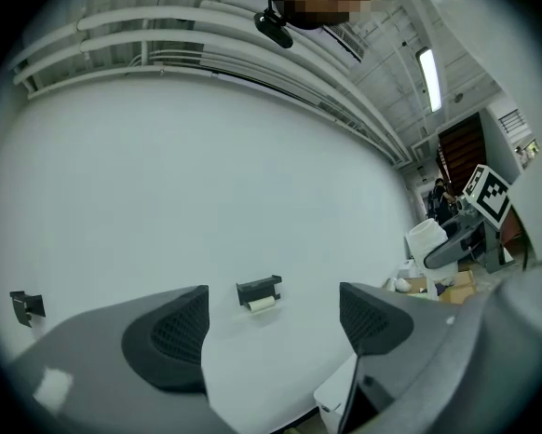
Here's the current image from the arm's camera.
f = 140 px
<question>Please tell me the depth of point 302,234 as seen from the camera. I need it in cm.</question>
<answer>79.9</answer>
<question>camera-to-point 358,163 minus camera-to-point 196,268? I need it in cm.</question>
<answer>104.8</answer>
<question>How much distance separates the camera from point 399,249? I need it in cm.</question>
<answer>153.4</answer>
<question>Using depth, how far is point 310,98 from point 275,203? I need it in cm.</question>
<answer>136.3</answer>
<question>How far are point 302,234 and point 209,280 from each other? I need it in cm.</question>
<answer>54.0</answer>
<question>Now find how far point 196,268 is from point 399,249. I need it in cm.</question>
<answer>236.9</answer>
